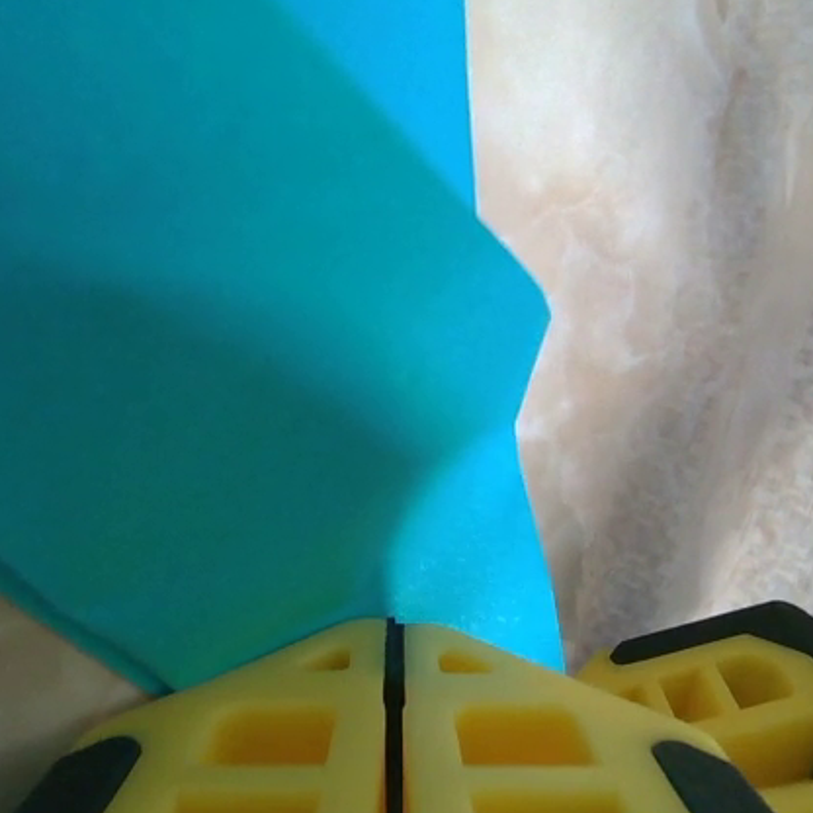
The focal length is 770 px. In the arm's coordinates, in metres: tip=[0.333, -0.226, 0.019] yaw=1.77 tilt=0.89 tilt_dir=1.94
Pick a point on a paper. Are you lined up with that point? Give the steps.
Paper: pixel (131, 296)
Going straight down, the gripper lands at: (365, 643)
Error right in the picture ≈ -0.028 m
Error up in the picture ≈ 0.049 m
Picture right, in the arm's axes = (cos(yaw), sin(yaw)) = (cos(1.77), sin(1.77)) = (-0.198, 0.980)
Picture up, in the arm's axes = (-sin(yaw), cos(yaw)) = (-0.980, -0.198)
Move = error right × picture right + error up × picture up = -0.028 × (-0.198, 0.980) + 0.049 × (-0.980, -0.198) = (-0.042, -0.037) m
Goal = tip + move = (0.333, -0.226) + (-0.042, -0.037) = (0.291, -0.263) m
Distance to move = √((-0.042)² + (-0.037)²) = 0.056 m
Lined up (within 0.02 m)? 0.056 ≥ 0.02, so no
